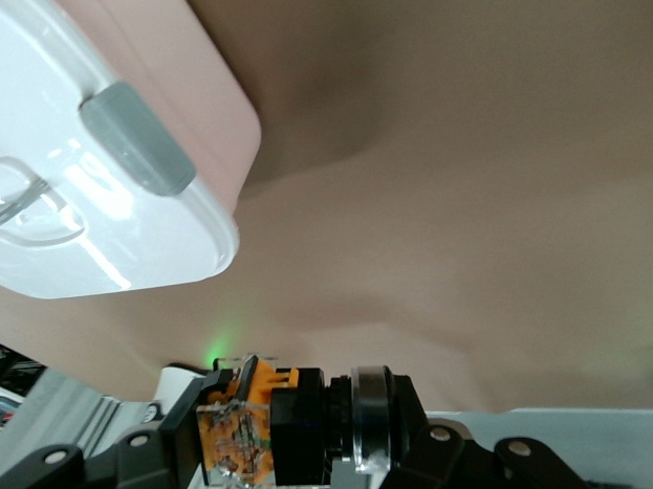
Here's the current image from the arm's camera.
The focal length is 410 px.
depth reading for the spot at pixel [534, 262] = 42.8 centimeters.
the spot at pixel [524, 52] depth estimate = 28.0 centimeters.
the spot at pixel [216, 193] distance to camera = 26.9 centimeters.
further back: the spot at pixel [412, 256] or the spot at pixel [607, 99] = The spot at pixel [412, 256].
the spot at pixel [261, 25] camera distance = 31.0 centimeters.
